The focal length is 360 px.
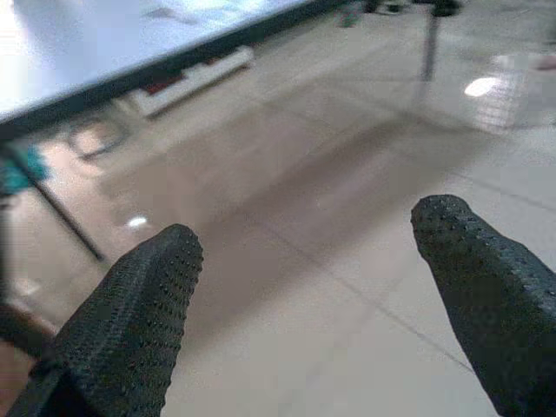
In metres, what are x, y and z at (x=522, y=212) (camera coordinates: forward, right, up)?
(0.869, 0.600, -0.013)

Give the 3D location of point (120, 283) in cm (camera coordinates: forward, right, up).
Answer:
(6.7, -3.0, -1.5)

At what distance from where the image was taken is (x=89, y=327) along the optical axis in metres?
0.058

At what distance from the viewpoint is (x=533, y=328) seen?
2.31 inches

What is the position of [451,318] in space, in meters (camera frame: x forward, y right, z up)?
(0.084, 0.041, -0.026)

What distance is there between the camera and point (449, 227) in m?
0.086

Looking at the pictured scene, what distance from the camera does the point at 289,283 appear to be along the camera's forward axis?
2.788ft

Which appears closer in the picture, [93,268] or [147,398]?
[147,398]

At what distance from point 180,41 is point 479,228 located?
34.8cm

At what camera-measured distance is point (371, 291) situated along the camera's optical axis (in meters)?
0.804

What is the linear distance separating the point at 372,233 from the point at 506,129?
60.9 centimetres

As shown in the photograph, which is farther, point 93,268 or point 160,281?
point 93,268

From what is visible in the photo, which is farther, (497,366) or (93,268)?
(93,268)

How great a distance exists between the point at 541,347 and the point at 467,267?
21 mm

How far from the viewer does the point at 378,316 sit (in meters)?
0.763

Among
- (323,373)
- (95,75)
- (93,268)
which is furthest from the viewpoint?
(93,268)

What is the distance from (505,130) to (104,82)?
1.180m

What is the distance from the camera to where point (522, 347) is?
0.061m

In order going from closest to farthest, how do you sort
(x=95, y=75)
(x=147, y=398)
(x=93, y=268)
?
1. (x=147, y=398)
2. (x=95, y=75)
3. (x=93, y=268)

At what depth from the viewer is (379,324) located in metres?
0.753

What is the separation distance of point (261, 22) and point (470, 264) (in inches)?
14.54

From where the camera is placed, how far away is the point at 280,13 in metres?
0.380

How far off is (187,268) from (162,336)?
0.065 ft
